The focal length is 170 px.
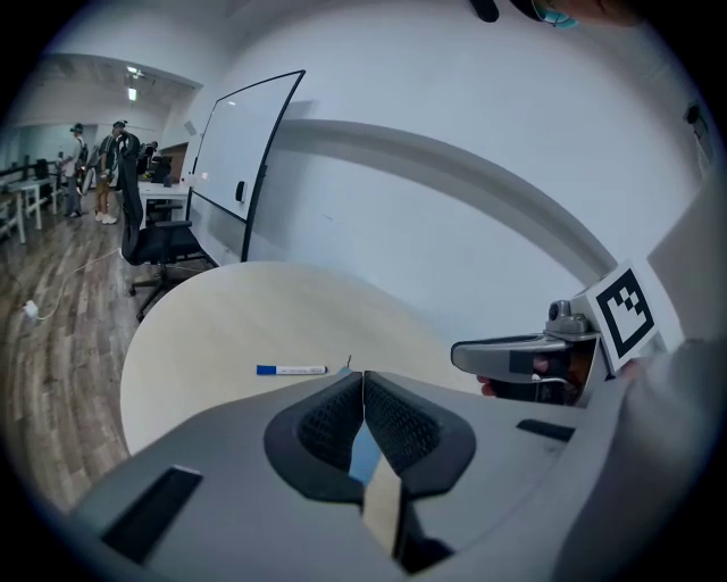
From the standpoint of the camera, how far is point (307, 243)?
3.713 feet

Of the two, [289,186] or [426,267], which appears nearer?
[426,267]

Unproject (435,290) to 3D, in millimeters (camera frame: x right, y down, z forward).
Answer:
(390, 7, 893)

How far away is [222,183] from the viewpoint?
884 millimetres

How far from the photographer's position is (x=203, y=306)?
0.375m

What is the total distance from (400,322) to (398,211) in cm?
58.3

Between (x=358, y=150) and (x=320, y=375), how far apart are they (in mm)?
1149

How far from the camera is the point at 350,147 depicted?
0.874m

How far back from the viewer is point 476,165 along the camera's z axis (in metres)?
0.610

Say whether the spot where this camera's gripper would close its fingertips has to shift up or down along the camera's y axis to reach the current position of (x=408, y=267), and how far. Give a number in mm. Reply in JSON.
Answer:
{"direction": "up", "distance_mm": 171}

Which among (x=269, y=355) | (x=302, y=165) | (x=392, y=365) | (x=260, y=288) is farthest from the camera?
(x=302, y=165)

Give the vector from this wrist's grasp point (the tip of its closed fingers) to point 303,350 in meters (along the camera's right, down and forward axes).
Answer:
(-0.162, 0.105, 0.303)

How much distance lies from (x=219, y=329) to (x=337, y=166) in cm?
106.1

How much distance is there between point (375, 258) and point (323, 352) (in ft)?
2.208

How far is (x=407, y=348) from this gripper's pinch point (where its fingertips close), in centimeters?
52.9

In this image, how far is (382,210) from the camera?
90.5 centimetres

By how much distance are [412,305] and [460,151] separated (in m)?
0.809

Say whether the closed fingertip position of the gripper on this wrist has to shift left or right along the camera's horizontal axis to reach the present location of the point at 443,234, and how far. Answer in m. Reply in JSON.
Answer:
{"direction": "right", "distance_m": 0.403}

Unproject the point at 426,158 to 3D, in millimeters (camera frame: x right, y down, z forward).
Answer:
(332, -694, 753)

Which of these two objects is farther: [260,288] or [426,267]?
[426,267]

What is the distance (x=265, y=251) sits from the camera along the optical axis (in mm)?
1305

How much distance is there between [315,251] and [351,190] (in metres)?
0.461

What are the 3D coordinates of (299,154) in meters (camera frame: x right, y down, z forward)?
(-0.464, -0.971, 1.001)

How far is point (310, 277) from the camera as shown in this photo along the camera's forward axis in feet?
2.629

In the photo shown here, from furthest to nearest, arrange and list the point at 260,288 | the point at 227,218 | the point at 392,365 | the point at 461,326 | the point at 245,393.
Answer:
1. the point at 227,218
2. the point at 461,326
3. the point at 260,288
4. the point at 392,365
5. the point at 245,393

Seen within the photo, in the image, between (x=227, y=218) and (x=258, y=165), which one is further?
(x=227, y=218)

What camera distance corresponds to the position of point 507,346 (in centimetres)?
11.6
